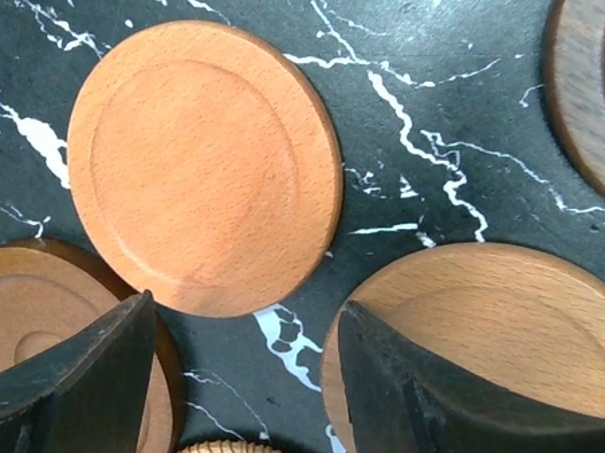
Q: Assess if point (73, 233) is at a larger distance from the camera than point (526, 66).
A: yep
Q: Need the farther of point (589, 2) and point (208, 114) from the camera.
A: point (208, 114)
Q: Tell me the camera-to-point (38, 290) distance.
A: about 18.2 centimeters
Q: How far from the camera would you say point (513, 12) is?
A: about 12.7 centimeters
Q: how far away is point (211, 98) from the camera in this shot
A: about 14.7 centimeters
